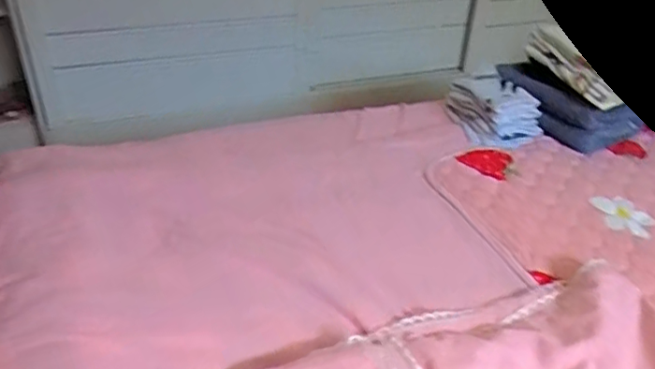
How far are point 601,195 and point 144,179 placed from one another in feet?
2.347

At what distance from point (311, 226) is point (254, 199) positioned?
0.090 meters

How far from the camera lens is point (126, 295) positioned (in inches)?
25.48

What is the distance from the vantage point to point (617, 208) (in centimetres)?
87.5

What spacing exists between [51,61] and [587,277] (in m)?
1.412

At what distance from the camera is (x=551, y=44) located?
1.033 metres

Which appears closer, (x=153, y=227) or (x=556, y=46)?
(x=153, y=227)

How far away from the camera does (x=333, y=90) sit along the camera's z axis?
6.101 feet

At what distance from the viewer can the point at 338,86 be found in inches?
73.38

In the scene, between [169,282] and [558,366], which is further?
[169,282]

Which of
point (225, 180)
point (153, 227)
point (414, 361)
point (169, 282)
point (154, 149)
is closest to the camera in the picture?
point (414, 361)

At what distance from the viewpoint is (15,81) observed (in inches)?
58.69

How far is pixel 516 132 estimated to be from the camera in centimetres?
99.3

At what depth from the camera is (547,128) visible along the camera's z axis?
3.352 ft

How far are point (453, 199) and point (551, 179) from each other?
0.652ft

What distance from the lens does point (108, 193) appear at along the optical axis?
80.4cm

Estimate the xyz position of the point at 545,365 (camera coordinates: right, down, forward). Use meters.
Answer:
(0.232, 0.193, 0.602)

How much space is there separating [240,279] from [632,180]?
679 millimetres

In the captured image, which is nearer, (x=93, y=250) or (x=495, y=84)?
(x=93, y=250)

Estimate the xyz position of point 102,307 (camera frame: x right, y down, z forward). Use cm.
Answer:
(-25.1, 13.7, 63.0)

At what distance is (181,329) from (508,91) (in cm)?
72.2

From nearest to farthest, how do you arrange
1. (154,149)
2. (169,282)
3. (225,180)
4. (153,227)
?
1. (169,282)
2. (153,227)
3. (225,180)
4. (154,149)

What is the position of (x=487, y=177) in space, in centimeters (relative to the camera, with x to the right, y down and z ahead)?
(25.4, -1.1, 90.0)
